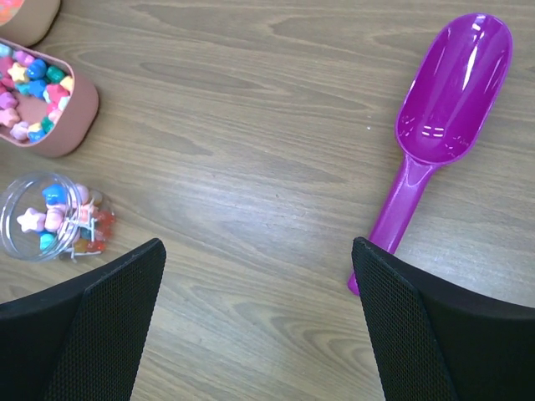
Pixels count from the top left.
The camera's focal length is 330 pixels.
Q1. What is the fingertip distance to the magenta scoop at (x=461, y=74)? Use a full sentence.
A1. Distance from the claw tips to the magenta scoop is estimated at 209 mm.

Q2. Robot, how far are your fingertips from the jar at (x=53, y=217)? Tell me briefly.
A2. Distance from the fingertips to the jar at (x=53, y=217): 263 mm.

